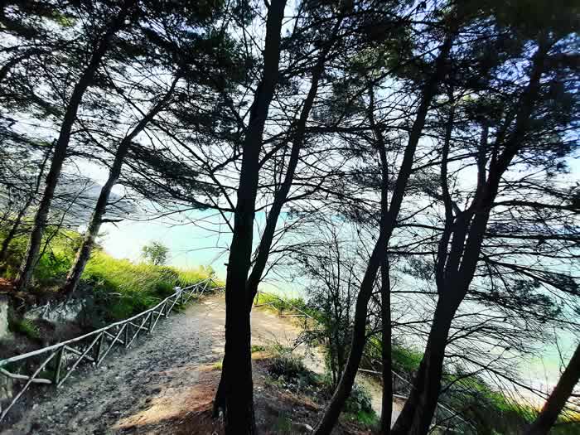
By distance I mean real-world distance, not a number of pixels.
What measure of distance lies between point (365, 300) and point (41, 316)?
20.1 ft

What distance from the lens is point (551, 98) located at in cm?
196

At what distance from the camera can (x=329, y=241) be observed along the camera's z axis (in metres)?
4.70

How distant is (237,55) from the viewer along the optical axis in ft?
9.64

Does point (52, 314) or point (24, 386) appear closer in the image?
point (24, 386)

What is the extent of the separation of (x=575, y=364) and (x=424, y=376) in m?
1.64

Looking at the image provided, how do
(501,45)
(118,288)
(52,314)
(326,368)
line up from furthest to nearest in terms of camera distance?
1. (118,288)
2. (326,368)
3. (52,314)
4. (501,45)

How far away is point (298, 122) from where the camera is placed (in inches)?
125

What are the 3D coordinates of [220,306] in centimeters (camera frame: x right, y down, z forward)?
(-333, 427, 1254)

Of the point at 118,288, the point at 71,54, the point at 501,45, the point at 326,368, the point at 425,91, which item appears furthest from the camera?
the point at 118,288

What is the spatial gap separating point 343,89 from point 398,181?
127 cm

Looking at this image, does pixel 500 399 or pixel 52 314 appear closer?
pixel 500 399

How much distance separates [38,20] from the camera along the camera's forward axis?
3295 millimetres

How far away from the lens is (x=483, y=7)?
201 centimetres

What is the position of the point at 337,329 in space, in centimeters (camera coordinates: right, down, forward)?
(91, 214, 498)

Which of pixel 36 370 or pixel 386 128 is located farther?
pixel 36 370

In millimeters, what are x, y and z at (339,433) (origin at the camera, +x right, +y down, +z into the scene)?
(820, 3595, 4332)

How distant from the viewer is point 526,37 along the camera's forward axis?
192 centimetres

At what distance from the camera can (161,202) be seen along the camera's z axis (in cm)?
323

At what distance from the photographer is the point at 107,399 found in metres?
4.46

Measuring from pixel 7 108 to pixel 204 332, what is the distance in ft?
24.9

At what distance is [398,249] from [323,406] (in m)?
4.00

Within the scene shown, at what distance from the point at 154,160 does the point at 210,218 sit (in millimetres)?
924
